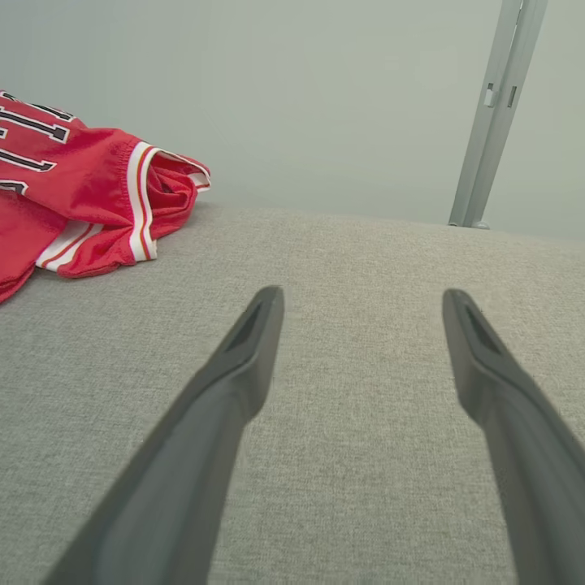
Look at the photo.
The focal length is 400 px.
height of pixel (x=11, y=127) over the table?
Approximately 3 inches
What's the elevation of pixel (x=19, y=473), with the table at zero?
Approximately 0 inches
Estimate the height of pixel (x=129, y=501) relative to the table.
Approximately 5 inches
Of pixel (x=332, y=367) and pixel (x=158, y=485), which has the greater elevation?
Pixel (x=158, y=485)
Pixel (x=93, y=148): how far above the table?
Approximately 3 inches
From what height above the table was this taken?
Approximately 8 inches
